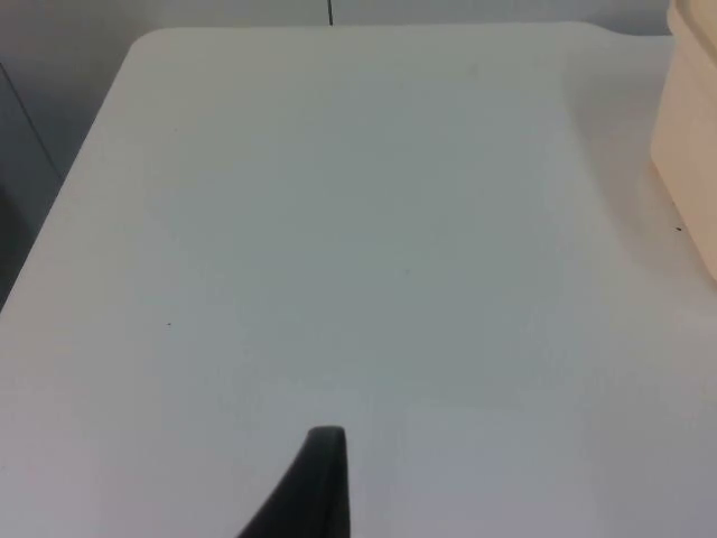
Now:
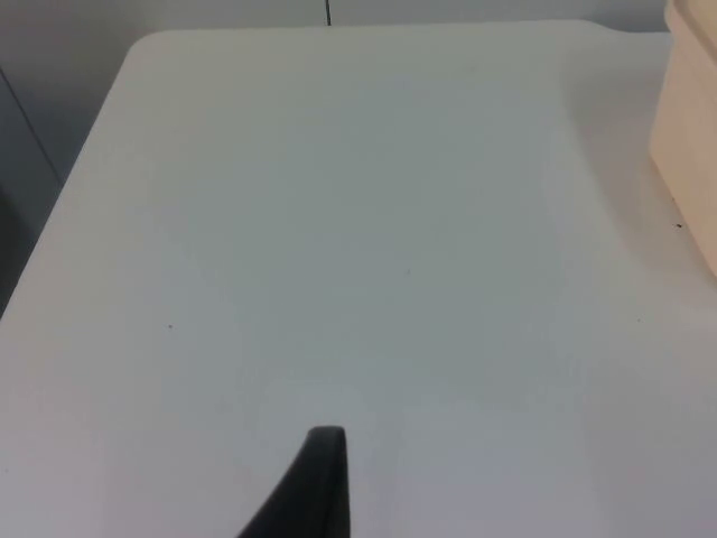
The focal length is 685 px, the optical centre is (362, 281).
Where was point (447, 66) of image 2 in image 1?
[448, 67]
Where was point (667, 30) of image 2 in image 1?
[668, 33]
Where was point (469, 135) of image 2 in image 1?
[470, 136]
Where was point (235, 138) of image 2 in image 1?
[235, 137]
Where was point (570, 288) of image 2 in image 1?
[569, 291]
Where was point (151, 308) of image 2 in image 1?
[150, 307]
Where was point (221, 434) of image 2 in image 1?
[218, 434]
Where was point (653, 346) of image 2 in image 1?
[652, 350]
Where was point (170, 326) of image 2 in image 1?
[168, 325]
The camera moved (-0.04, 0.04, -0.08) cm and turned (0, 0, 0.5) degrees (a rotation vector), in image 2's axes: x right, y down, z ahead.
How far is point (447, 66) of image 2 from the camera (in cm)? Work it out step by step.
Same point in image 1: (448, 67)
Lens distortion: small
With the camera's turn undone = (448, 67) rotated by (0, 0, -0.5) degrees = (446, 66)
Shift in x = 446 - 447 = -1 px, too small to triangulate
Estimated depth ≈ 68.5 cm
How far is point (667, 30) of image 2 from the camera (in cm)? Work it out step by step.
Same point in image 1: (668, 33)
Lens distortion: small
With the camera's turn undone = (668, 33) rotated by (0, 0, -0.5) degrees = (666, 30)
Shift in x = 666 - 667 = -1 px, too small to triangulate
Estimated depth ≈ 74.0 cm
